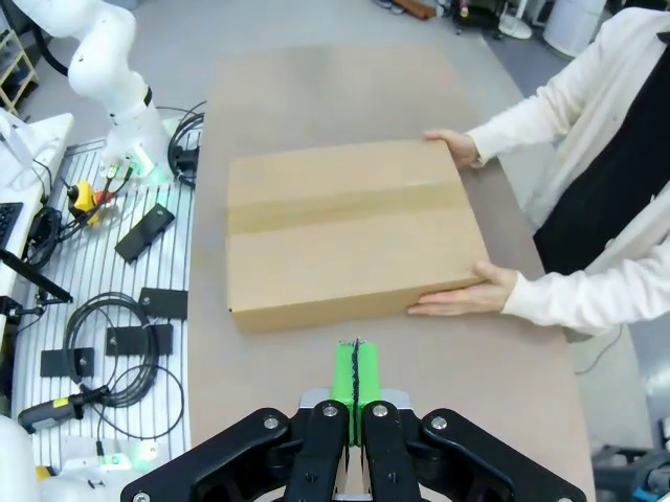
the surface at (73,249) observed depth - 763 millimeters
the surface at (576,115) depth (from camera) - 567 millimeters
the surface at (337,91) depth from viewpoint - 784 millimeters
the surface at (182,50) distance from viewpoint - 2296 millimeters
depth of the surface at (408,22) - 2476 millimeters
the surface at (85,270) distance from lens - 740 millimeters
